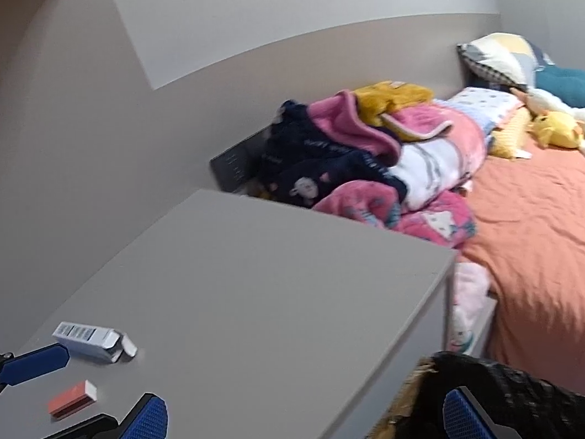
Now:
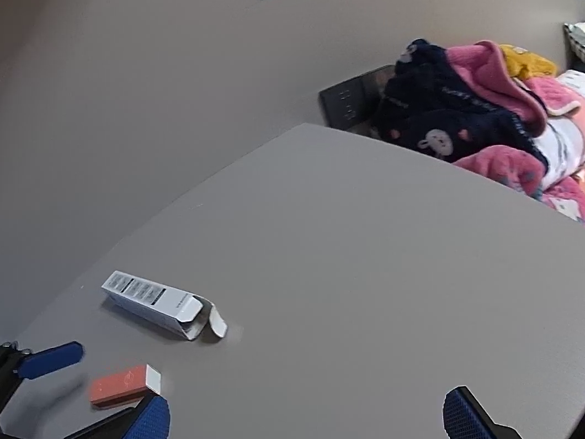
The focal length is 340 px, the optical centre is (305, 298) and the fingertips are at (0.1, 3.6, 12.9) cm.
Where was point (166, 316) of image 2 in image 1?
[97, 346]
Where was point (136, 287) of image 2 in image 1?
[76, 331]
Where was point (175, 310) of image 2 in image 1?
[101, 341]
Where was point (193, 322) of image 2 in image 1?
[114, 349]
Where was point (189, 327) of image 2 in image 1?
[112, 353]
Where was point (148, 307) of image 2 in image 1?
[84, 342]
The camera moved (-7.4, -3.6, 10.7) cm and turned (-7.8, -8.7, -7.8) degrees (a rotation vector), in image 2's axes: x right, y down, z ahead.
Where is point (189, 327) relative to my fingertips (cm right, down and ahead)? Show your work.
Match in image 1: (112, 353)
Lens distortion: too large to triangulate
Depth by eye ~ 25.8 cm
Right of the camera ~ -9.2 cm
Down from the camera ~ 2.2 cm
Offset = (right, down, depth) - fingertips = (-9.2, 2.2, 25.8) - (0.1, 3.6, 12.9) = (-9.3, -1.4, 12.9) cm
Would the fingertips close on that exact spot? no
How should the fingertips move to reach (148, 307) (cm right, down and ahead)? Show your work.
Match in image 1: (84, 342)
Lens distortion: too large to triangulate
Depth by eye ~ 26.5 cm
Right of the camera ~ -13.3 cm
Down from the camera ~ 0.7 cm
Offset = (right, down, depth) - fingertips = (-13.3, 0.7, 26.5) - (0.1, 3.6, 12.9) = (-13.4, -2.9, 13.6) cm
Would the fingertips close on that exact spot? no
